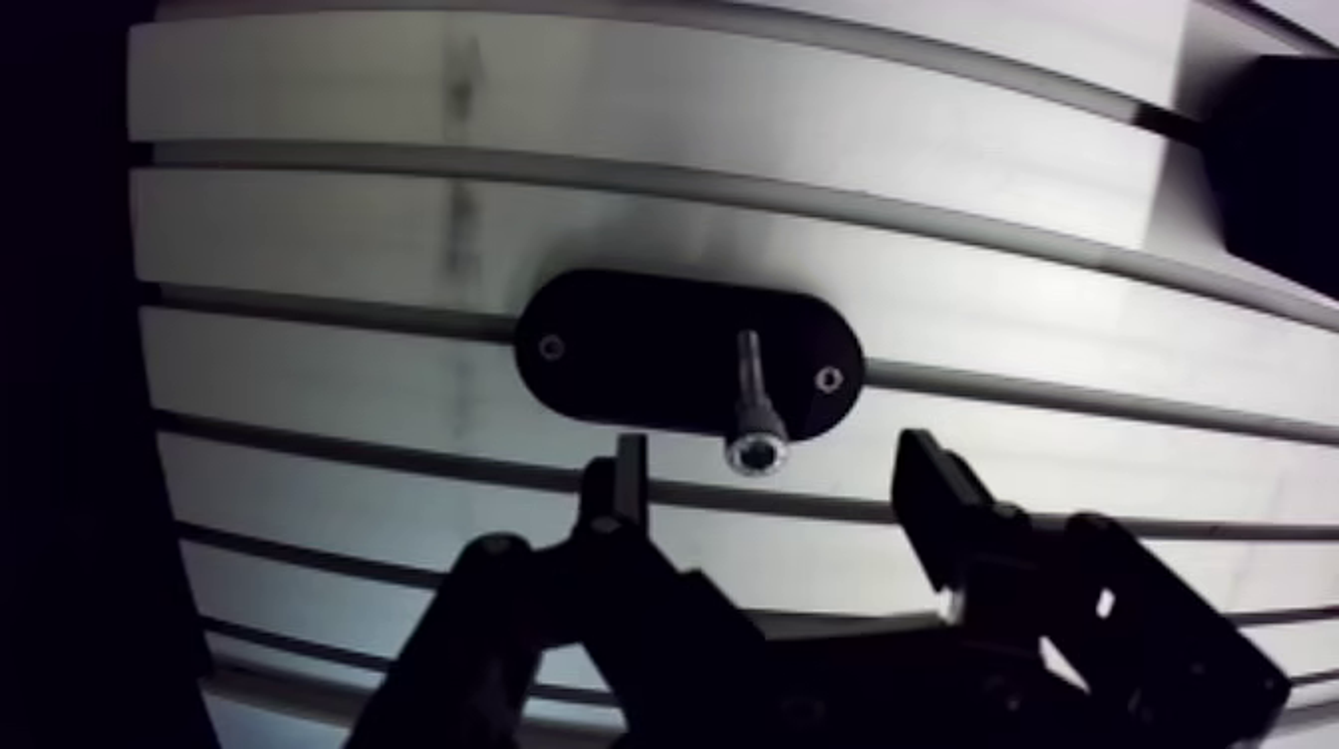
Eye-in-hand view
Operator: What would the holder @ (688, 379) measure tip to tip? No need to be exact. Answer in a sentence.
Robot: It's 10 cm long.
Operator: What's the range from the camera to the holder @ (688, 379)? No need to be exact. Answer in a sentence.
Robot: The camera is 22 cm from the holder @ (688, 379).
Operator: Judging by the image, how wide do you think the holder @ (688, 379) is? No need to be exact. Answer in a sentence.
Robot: It measures about 5 cm.
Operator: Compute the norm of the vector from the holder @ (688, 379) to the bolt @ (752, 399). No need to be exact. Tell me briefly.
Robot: 3 cm or so.
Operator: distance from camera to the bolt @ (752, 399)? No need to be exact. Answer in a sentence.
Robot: The camera is 19 cm from the bolt @ (752, 399).
